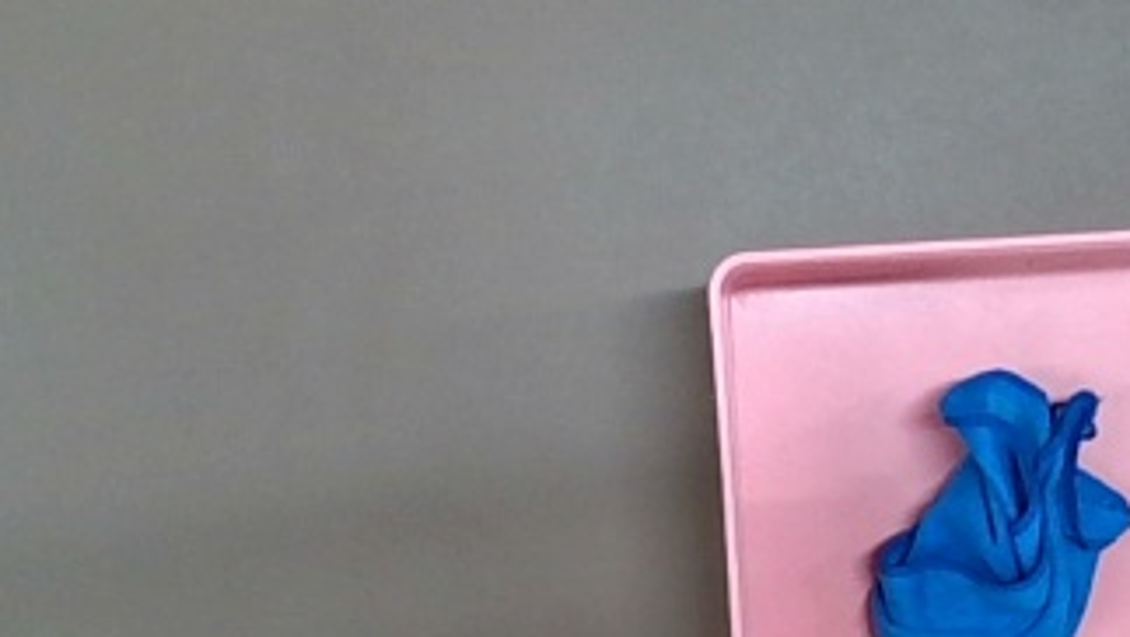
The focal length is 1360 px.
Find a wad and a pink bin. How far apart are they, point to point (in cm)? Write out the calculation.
Wad: pixel (988, 551), depth ≈ 58.7 cm
Pink bin: pixel (778, 523), depth ≈ 62.8 cm
Offset across the image ≈ 8.9 cm
Depth offset = 62.8 - 58.7 = 4.1 cm
Straight-line distance = √(offset across the image² + depth offset²) = √(8.9² + 4.1²) = 9.8 cm
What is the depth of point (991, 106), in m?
0.604
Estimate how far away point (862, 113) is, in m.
0.605
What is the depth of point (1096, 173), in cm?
60.8
